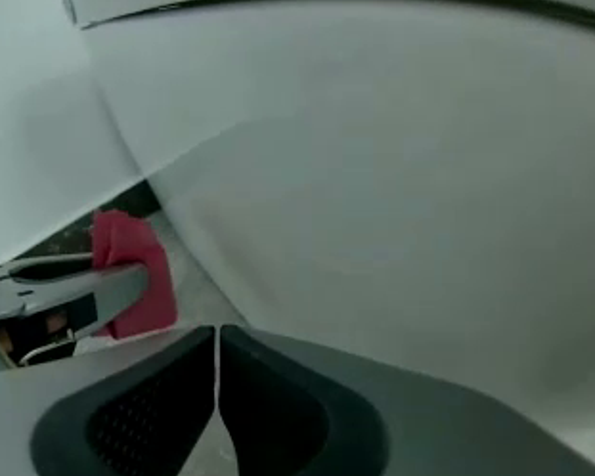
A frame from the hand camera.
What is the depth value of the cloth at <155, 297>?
21.8cm, roughly.

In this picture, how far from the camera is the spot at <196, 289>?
50.5cm.

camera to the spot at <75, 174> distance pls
Around 43.6cm.

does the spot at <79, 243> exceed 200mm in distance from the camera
Yep.

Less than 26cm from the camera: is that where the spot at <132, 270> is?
Yep.

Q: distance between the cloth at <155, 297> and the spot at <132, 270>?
About 4.1cm, straight-line.

